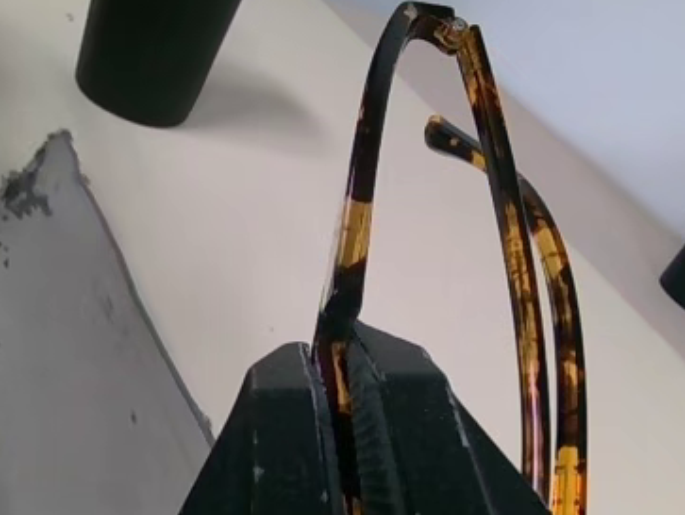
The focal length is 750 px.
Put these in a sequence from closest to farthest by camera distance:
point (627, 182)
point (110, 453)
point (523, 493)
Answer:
1. point (523, 493)
2. point (110, 453)
3. point (627, 182)

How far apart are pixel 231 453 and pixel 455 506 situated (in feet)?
0.069

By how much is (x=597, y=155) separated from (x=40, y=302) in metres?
0.621

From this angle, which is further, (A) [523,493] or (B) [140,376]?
(B) [140,376]

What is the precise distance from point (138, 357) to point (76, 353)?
19 mm

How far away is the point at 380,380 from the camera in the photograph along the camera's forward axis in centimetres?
7.6

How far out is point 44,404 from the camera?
190 mm

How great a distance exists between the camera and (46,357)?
0.204 meters

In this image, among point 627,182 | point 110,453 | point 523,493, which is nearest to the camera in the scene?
point 523,493

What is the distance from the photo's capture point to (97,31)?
34.4 cm

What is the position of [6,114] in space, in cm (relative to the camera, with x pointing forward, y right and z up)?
(31.8, -14.7, 6.4)

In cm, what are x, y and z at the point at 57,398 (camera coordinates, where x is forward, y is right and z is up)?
(19.3, -7.7, -3.8)

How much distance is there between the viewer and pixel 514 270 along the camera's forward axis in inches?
4.00

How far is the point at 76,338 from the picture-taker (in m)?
0.212

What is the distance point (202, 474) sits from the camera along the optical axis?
0.220 ft

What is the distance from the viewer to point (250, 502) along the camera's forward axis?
63mm

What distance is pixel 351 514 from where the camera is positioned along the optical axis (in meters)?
0.070

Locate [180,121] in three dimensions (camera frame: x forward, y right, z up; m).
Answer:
(0.376, -0.082, 0.068)

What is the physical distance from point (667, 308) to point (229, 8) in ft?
1.151

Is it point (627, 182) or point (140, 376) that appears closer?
point (140, 376)

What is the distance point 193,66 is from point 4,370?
0.204 metres
